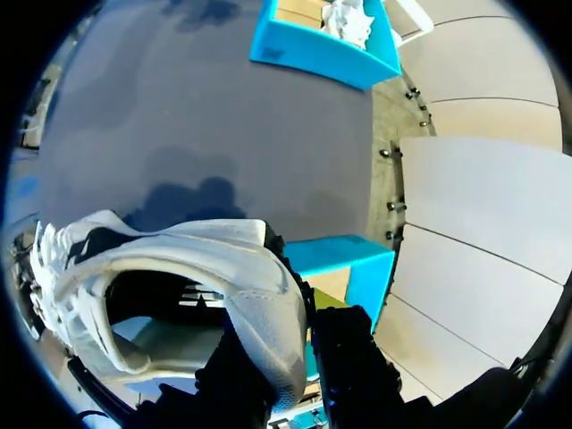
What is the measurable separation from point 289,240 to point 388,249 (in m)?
0.22

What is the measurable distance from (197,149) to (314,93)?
0.921 ft

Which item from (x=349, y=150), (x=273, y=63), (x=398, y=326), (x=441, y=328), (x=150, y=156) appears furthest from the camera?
(x=398, y=326)

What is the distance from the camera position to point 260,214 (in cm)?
37.9

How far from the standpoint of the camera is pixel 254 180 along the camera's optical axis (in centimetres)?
35.8

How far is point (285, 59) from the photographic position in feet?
0.93

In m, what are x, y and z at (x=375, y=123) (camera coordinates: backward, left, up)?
(-1.387, -0.675, 0.838)

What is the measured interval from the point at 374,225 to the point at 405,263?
55.6cm

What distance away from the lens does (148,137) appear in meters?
0.25

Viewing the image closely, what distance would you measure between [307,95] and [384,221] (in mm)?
1575

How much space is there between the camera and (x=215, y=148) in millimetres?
311

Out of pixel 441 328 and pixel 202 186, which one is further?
pixel 441 328

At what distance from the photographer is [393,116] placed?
4.791 ft

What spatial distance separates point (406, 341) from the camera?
155.4cm

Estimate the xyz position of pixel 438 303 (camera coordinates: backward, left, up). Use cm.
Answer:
(-126.4, -130.4, -77.6)

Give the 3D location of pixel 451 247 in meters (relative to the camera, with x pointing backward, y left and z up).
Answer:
(-1.173, -1.279, -0.226)

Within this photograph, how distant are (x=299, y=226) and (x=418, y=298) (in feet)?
5.84

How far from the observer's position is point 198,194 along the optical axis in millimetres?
319

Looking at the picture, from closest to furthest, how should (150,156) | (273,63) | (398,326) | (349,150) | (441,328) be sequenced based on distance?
(150,156), (273,63), (349,150), (441,328), (398,326)

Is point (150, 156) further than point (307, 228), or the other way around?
point (307, 228)

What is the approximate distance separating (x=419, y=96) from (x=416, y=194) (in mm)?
1282

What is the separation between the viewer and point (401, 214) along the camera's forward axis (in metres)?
1.71

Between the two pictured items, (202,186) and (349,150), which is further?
(349,150)
